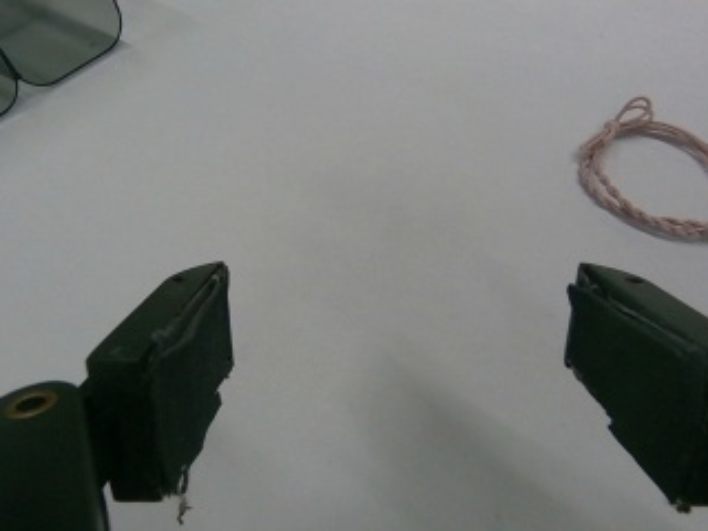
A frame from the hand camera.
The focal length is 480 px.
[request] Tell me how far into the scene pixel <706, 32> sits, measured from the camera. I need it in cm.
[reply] 24.6 cm
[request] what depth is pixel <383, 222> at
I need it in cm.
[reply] 17.7 cm
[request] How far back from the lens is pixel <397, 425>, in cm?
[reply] 13.5 cm
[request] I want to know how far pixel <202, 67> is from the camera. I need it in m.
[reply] 0.233 m
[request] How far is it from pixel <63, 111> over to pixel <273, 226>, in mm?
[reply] 121 mm
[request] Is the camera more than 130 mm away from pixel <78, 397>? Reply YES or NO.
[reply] NO
